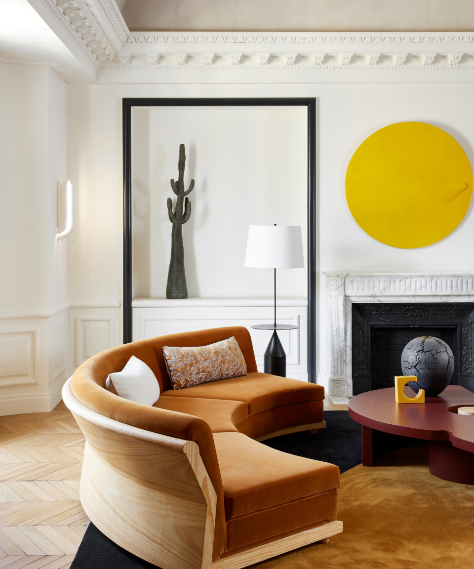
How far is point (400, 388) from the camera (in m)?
3.129
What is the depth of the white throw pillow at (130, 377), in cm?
274.0
